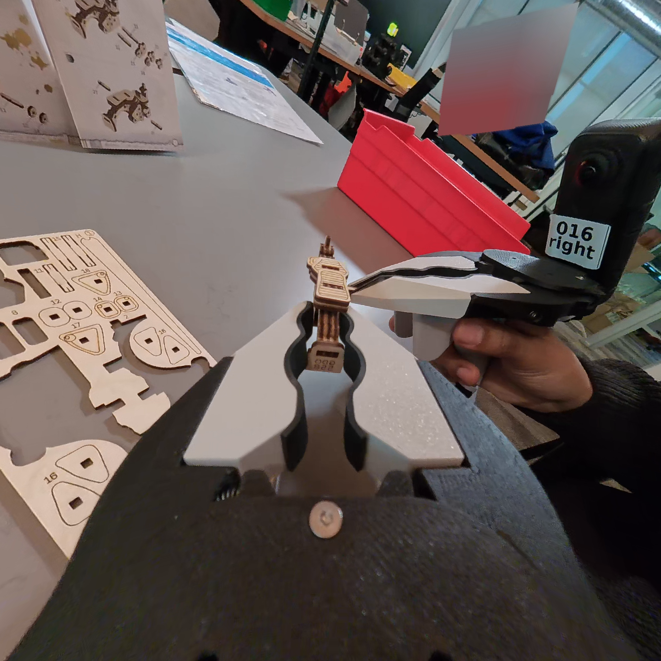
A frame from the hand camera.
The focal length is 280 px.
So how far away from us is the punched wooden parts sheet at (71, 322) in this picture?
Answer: around 14.4 centimetres
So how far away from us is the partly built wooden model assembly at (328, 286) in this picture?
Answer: around 12.5 centimetres
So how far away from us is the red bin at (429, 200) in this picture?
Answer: around 36.6 centimetres
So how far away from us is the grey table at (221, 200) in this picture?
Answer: around 27.3 centimetres
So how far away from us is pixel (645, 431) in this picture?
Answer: around 21.2 centimetres
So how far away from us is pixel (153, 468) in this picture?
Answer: around 6.2 centimetres
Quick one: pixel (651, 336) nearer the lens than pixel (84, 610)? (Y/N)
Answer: N
